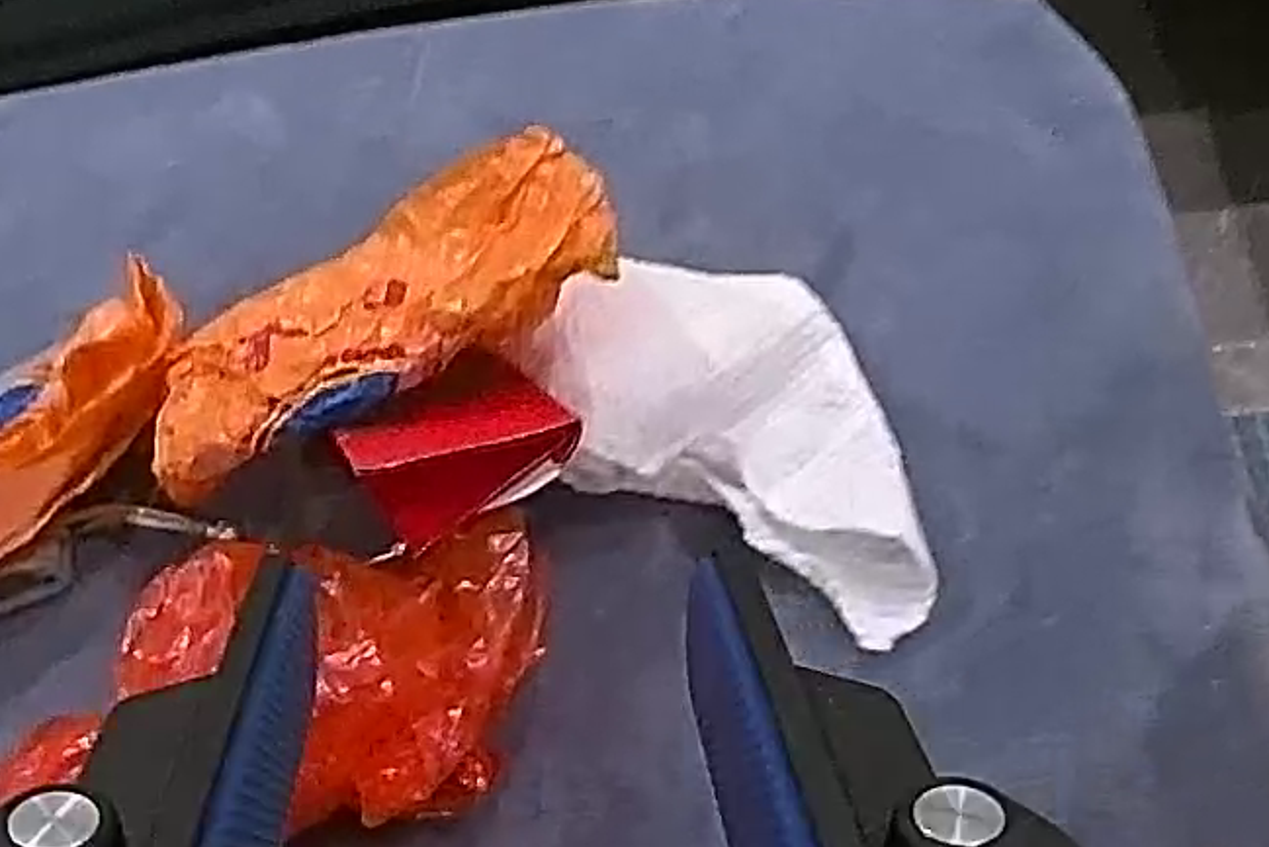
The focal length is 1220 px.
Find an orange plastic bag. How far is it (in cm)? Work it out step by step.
Location: (476, 253)
Edges: (156, 433), (601, 186)
Size in the image = √((601 - 156)² + (433 - 186)²) = 509 px
Physical size ≈ 13.5 cm
Depth = focal length · physical size / size in the image = 1220 · 13.5 / 509 = 32.4 cm
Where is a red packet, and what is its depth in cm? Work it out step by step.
Location: (476, 439)
Edges: (371, 495), (548, 394)
Size in the image = √((548 - 371)² + (495 - 394)²) = 204 px
Physical size ≈ 4.8 cm
Depth = focal length · physical size / size in the image = 1220 · 4.8 / 204 = 28.7 cm
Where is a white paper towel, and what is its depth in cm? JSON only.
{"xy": [726, 394], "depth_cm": 30.5}
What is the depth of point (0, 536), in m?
0.319
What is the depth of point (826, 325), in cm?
31.9
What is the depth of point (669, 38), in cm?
43.6
